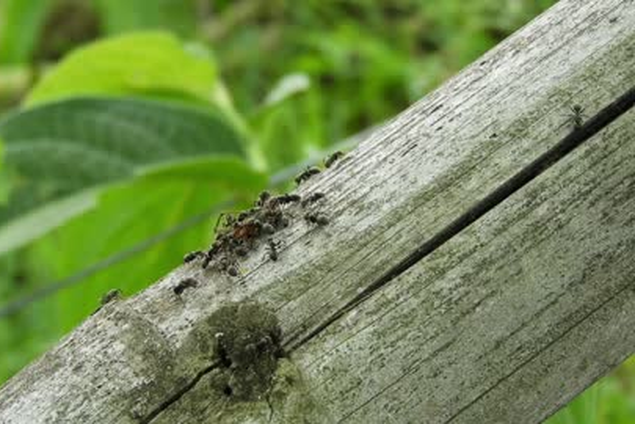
Work out how far the green leaf at (108, 138) is from the camera's viewpoint.
=> 59.4 centimetres
